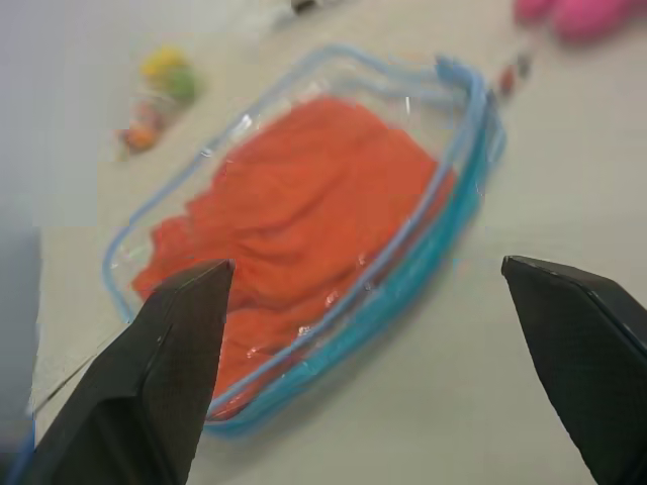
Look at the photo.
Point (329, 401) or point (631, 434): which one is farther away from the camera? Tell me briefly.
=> My answer is point (329, 401).
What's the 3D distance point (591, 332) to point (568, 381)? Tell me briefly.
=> Estimated: 0.5 inches.
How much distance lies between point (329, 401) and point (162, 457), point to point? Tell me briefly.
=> About 5.5 inches apart.
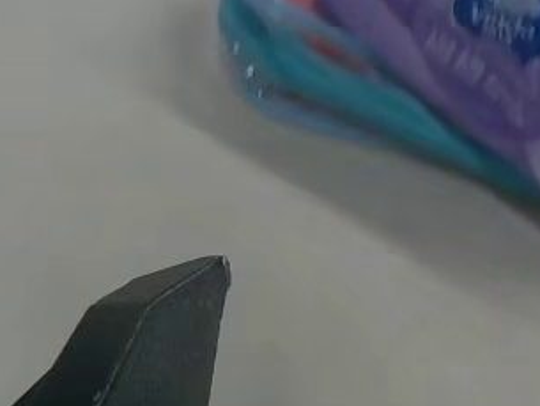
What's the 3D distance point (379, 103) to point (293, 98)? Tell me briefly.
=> Estimated: 1.1 inches.
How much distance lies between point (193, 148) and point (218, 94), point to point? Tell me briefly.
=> About 1.0 inches apart.
